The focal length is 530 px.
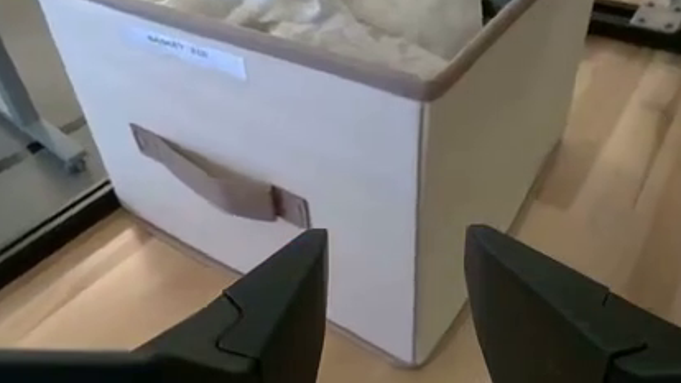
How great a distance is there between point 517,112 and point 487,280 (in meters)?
0.258

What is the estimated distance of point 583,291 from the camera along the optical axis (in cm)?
7.6

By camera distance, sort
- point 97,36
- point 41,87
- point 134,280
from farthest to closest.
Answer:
point 41,87 > point 134,280 > point 97,36

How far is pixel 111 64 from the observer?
13.36 inches

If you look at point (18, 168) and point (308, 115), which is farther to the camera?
point (18, 168)

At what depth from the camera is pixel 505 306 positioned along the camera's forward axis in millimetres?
85

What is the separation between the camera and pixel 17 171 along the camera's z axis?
6.380ft

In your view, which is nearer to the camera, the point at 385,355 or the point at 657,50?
the point at 385,355

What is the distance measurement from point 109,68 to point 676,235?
1.403ft

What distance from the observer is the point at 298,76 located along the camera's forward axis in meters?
0.246

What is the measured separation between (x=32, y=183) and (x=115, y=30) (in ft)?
6.074

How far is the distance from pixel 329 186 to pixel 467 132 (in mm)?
76

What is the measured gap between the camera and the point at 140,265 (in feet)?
1.368

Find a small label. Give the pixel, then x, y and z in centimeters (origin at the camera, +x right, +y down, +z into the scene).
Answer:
(178, 55), at (-8.9, -7.5, 29.0)

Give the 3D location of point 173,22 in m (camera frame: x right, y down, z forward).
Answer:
(-0.088, -0.089, 0.275)

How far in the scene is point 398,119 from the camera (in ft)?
0.740

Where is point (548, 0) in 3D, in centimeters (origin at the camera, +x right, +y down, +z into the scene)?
(12.0, -11.0, 30.0)

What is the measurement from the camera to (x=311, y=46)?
0.237 metres
